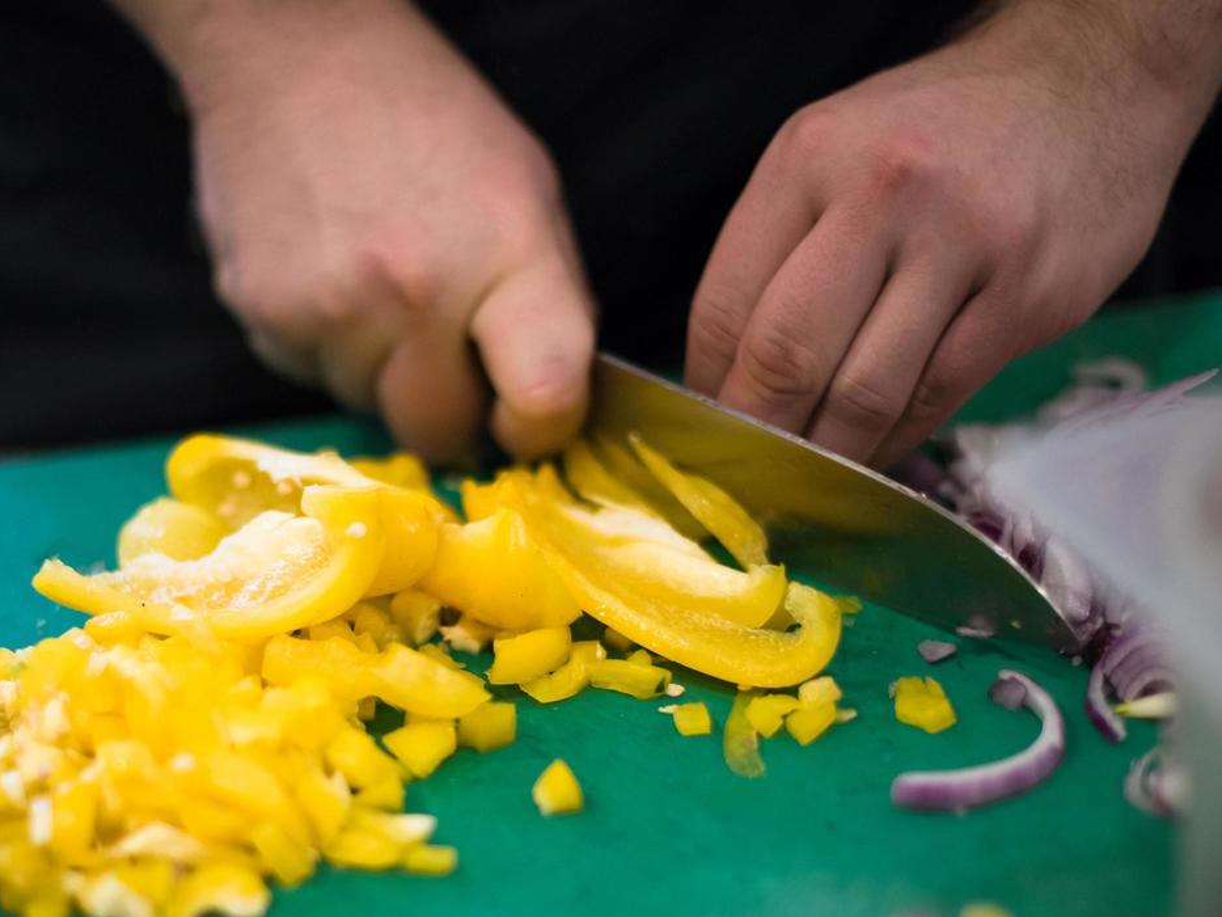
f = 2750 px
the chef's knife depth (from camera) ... 0.871 m.
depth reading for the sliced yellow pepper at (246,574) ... 0.843 m.
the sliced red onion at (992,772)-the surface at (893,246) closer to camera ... The sliced red onion at (992,772).
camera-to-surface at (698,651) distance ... 0.830 m.
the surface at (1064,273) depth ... 0.908 m.
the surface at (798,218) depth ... 0.909 m.
